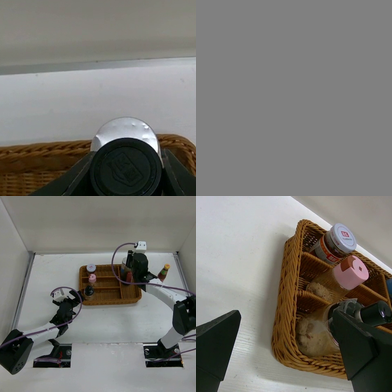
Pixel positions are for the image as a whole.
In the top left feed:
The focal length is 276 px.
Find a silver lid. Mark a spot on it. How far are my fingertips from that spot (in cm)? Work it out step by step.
Where the fingertips would meet: pixel (129, 157), depth ≈ 14.9 cm
Silver lid: pixel (124, 129), depth ≈ 23.6 cm
Forward = object depth − fingertip depth = 23.6 − 14.9 = 8.7 cm
Right of the fingertips ≈ -0.8 cm
Down from the fingertips ≈ -1.3 cm
Straight-line distance = √(forward² + right² + down²) = √(8.7² + (-0.8)² + (-1.3)²) = 8.8 cm
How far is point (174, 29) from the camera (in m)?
0.443
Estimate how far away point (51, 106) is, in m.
0.443
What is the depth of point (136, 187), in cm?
11.3
